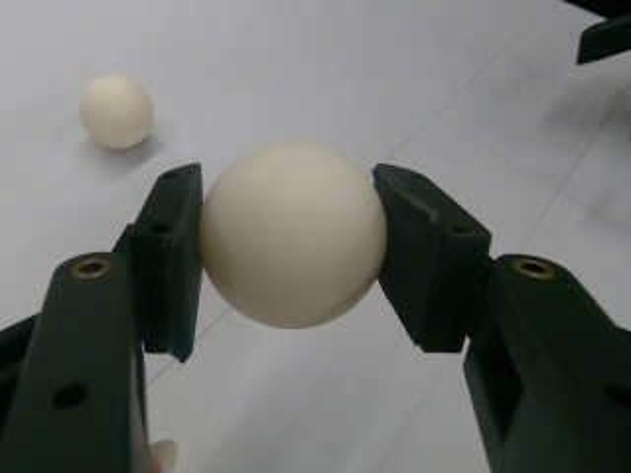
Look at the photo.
Operator: The white ball at (117, 105) — depth, in inches? Roughly is fine. Answer in JSON.
Robot: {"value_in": 9}
Operator: 0.63 inches wide hole, the white ball at (117, 105) pass or not
Answer in JSON.
Robot: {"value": false}
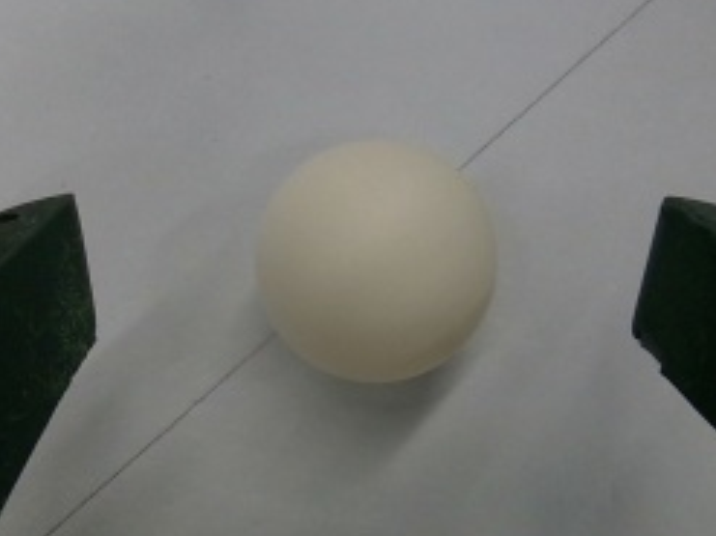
Operator: The white ball at (378, 239) — depth, in inches? Roughly is fine. Answer in JSON.
Robot: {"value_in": 3}
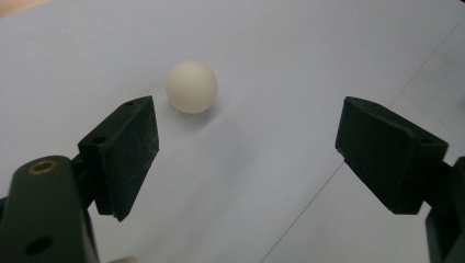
Operator: The white ball at (191, 81) — depth, in inches? Roughly is fine. Answer in JSON.
Robot: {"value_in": 7}
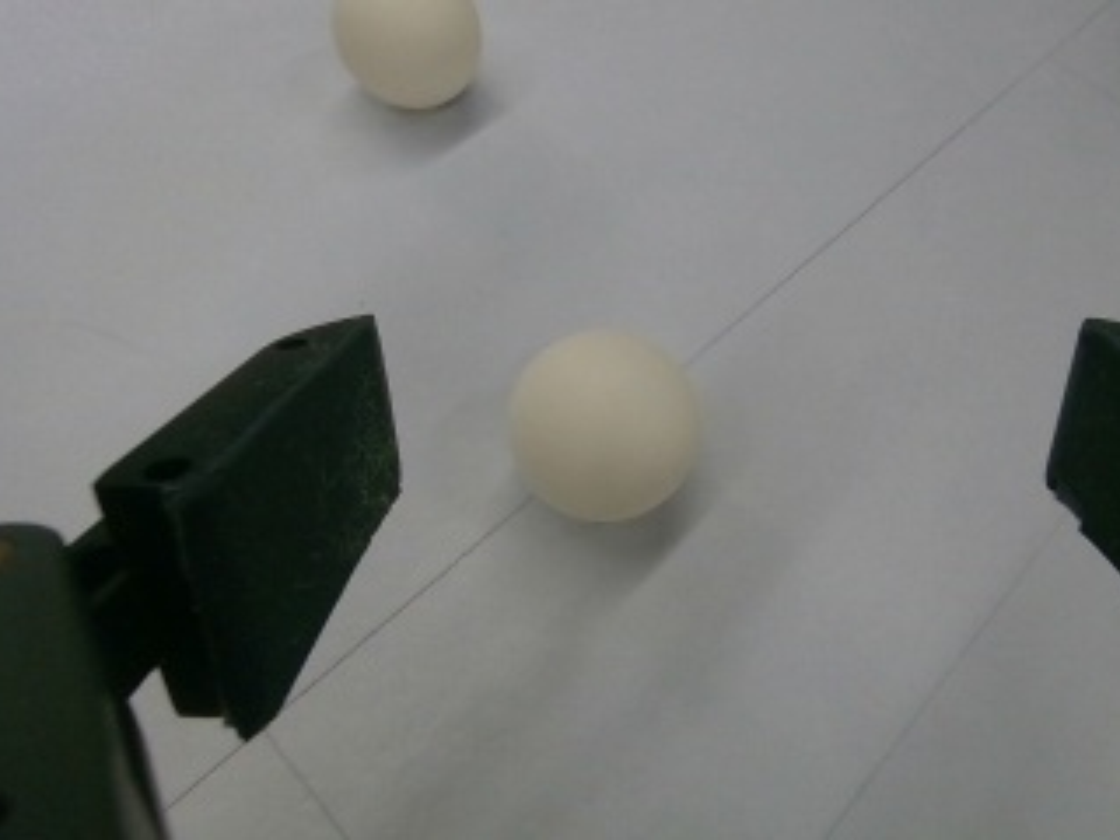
Operator: The white ball at (607, 421) — depth, in inches? Roughly is fine. Answer in JSON.
Robot: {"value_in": 6}
